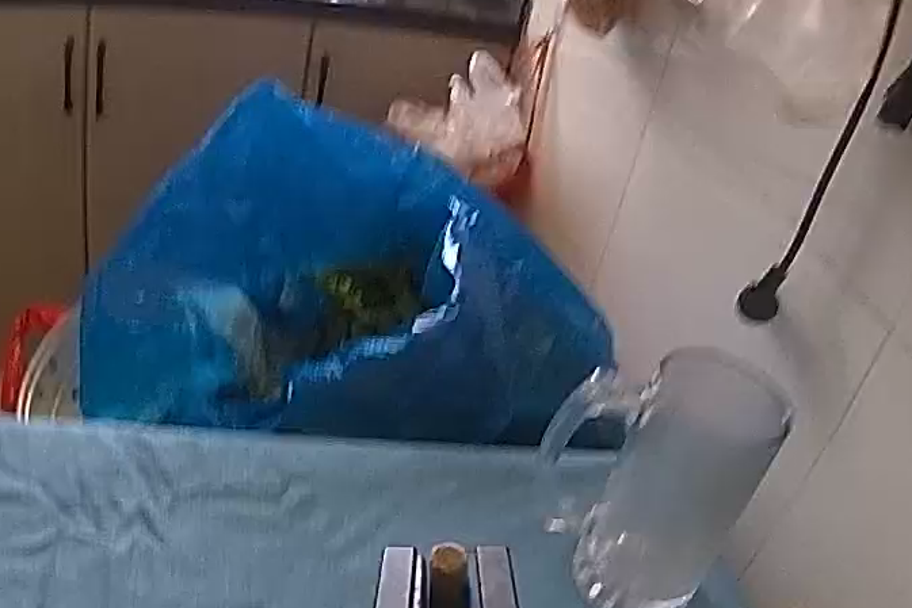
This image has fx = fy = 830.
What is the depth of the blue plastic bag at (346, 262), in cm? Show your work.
Real size ~ 41.3 cm
Edge pixels: (108, 248), (571, 277)
Size in pixels = sqrt((571 - 108)**2 + (277 - 248)**2) = 464 px
Distance from the camera = focal length * real size / size in pixels = 830 * 41.3 / 464 = 73.9 cm
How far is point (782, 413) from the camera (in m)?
0.418
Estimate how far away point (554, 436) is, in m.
0.456
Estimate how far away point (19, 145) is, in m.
1.261
